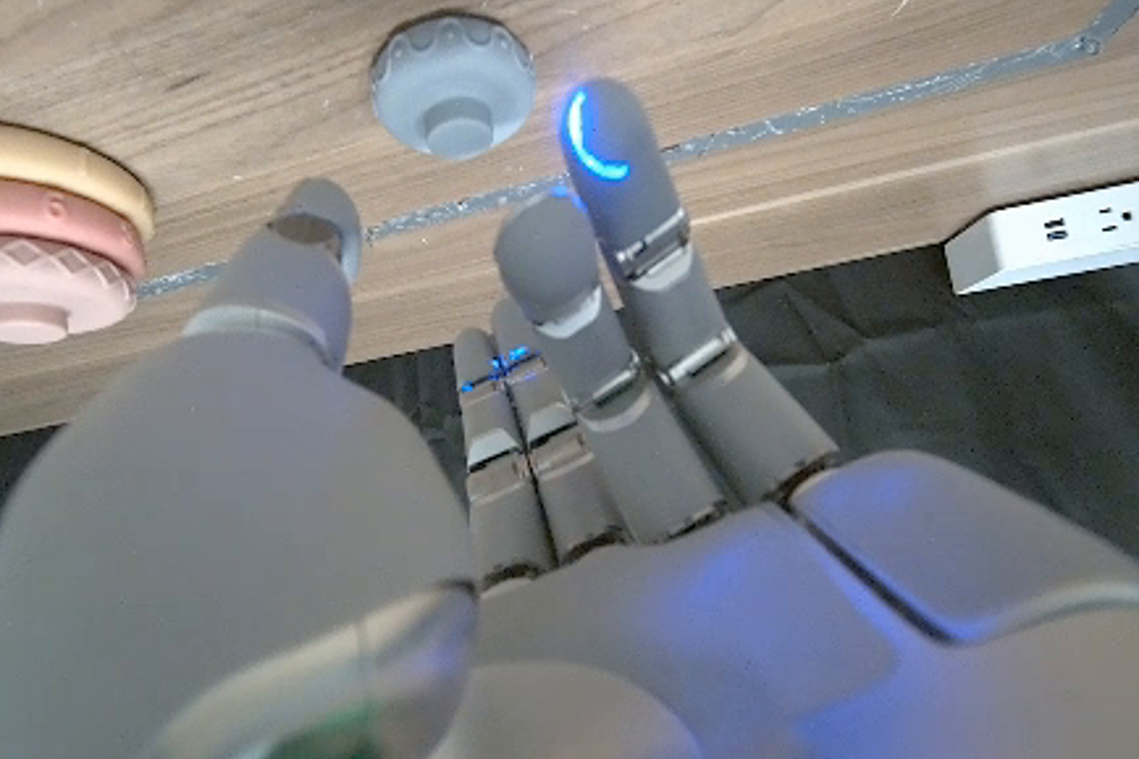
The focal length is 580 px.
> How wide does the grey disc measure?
~0.057 m.
